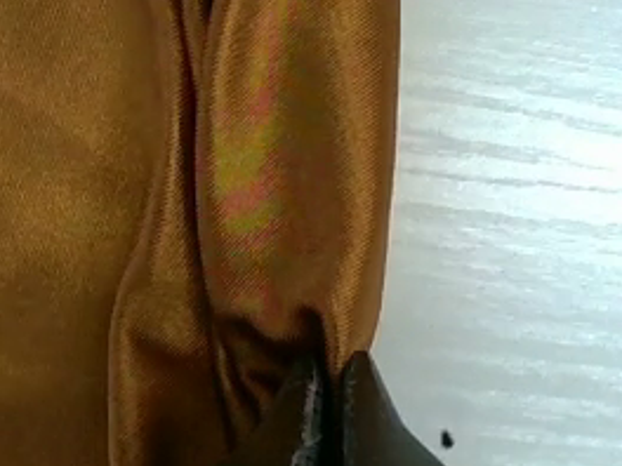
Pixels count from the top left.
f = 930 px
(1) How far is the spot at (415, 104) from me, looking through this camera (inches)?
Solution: Around 6.3 in.
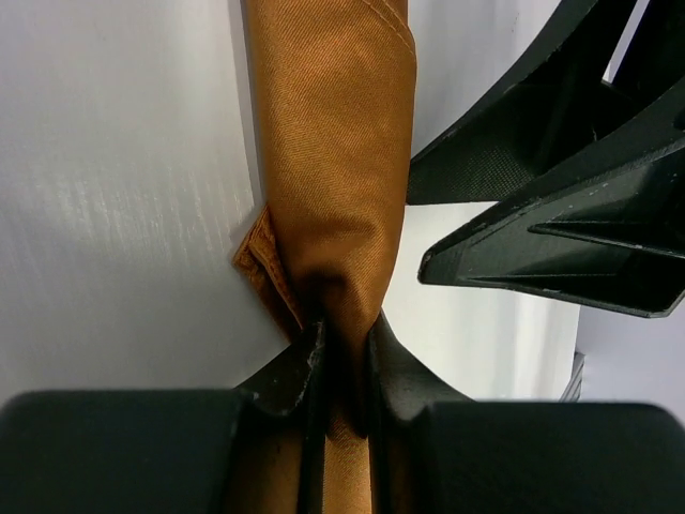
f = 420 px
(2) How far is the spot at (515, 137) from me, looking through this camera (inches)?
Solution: Around 6.4 in.
